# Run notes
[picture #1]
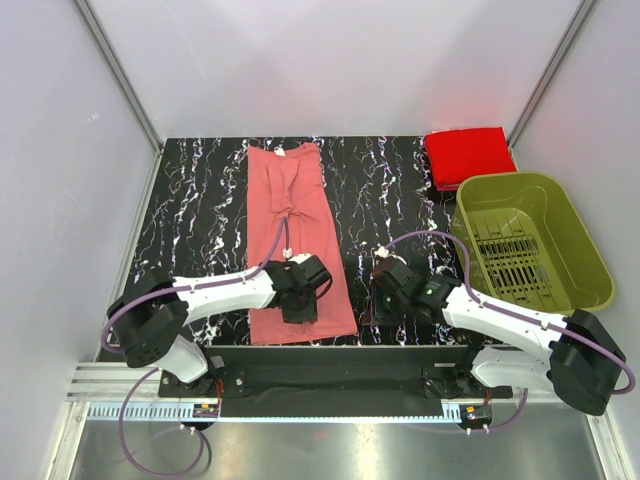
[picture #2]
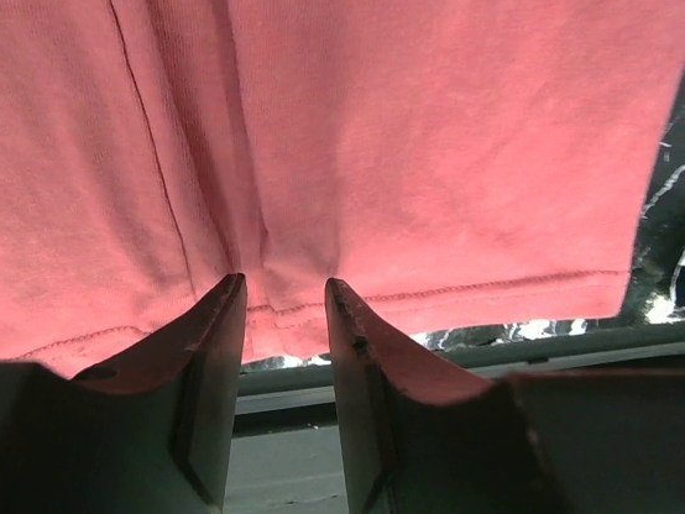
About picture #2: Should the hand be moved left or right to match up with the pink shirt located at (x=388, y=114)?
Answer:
Right
